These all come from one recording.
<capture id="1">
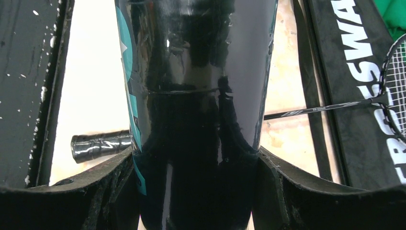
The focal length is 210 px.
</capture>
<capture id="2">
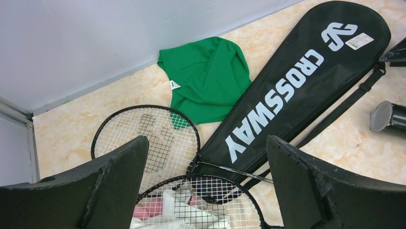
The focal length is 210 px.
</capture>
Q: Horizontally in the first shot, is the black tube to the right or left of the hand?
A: Left.
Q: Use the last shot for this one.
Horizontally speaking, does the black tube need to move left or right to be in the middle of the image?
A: Left.
